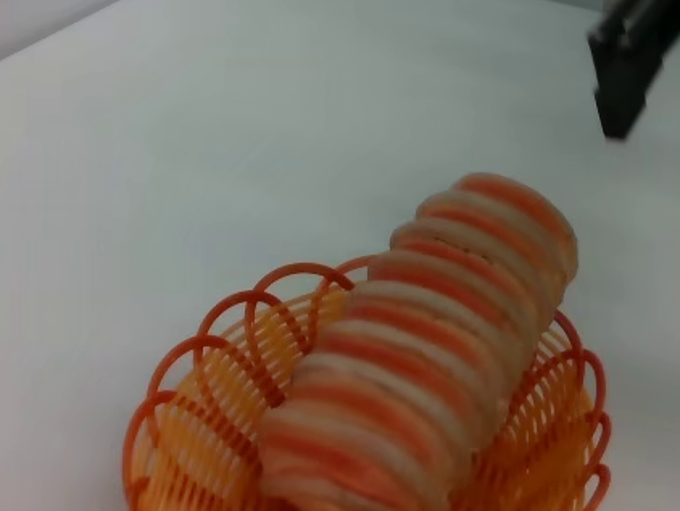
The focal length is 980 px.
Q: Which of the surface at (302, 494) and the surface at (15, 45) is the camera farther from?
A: the surface at (15, 45)
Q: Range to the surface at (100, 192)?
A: 454 millimeters
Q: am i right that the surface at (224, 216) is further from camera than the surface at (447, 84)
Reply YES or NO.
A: NO
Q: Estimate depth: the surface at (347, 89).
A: 583 millimeters
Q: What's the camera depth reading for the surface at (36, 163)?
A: 467 millimeters
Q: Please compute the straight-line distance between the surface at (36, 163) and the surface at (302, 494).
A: 252 millimeters
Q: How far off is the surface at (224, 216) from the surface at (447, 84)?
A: 217 millimeters
